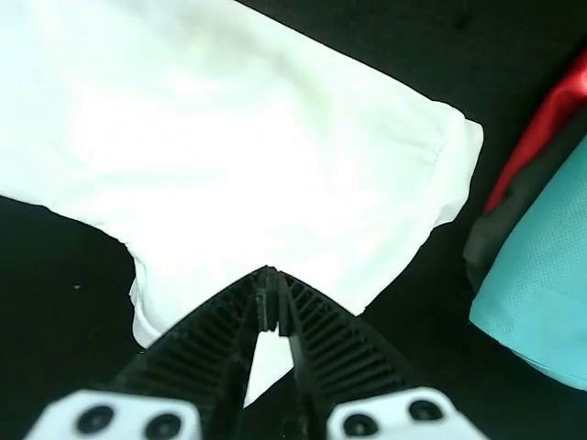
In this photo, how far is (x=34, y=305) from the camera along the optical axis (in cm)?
26.4

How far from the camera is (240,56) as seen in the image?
0.761 ft

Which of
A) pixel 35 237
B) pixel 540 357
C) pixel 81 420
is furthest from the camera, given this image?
pixel 35 237

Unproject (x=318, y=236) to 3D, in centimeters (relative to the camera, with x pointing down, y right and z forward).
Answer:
(1.4, 1.8, 25.2)

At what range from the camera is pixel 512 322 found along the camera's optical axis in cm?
19.9

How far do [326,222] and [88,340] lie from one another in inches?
6.76

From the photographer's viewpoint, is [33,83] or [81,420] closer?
[81,420]

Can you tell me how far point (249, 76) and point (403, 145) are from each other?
0.319ft

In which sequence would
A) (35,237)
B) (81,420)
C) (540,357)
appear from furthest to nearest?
(35,237)
(540,357)
(81,420)

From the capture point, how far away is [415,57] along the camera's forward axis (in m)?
0.234

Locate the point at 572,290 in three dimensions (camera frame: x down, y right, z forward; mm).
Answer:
(36, 133, 196)

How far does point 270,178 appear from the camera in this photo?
0.246m

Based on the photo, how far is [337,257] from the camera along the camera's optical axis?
255mm

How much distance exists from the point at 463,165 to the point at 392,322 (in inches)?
4.23

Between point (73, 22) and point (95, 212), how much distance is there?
10.3 cm

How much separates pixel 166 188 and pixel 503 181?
0.638ft

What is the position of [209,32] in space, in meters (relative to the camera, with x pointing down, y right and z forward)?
(-0.099, -0.043, 0.228)

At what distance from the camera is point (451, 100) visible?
239 millimetres

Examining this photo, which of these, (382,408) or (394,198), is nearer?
(382,408)

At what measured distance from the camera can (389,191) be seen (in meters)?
0.248

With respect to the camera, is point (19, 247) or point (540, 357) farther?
point (19, 247)

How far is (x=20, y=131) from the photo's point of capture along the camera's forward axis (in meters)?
0.232

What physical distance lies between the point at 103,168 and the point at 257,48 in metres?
0.110
